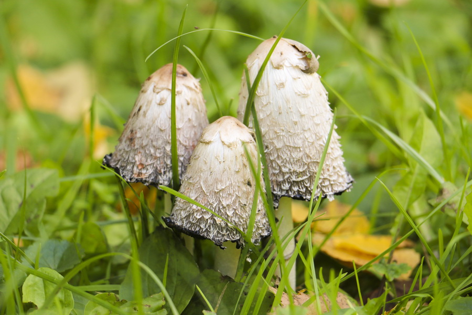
Query: What is the longest measurement of the tall mushroom at pixel (294, 126)? Reply in plain English.
Result: I'd guess 13.1 centimetres.
Query: Does the width of the tall mushroom at pixel (294, 126) exceed 2 centimetres? (yes/no)
Result: Yes.
